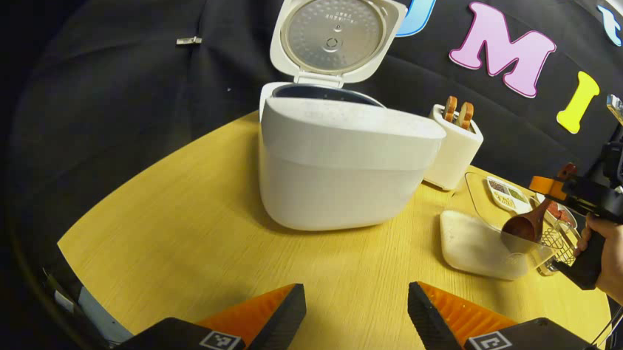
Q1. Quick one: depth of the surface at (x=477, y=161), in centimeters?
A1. About 65.6 cm from the camera.

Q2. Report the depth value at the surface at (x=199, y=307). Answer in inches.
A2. Estimated at 7.6 in.

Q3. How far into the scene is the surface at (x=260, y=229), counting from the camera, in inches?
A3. I'd estimate 12.1 in.

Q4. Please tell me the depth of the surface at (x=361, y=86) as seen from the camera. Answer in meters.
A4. Depth: 0.676 m.

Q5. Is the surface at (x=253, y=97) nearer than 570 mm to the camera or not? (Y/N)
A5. N

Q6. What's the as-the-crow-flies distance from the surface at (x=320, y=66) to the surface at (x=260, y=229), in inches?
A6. They're about 13.7 in apart.

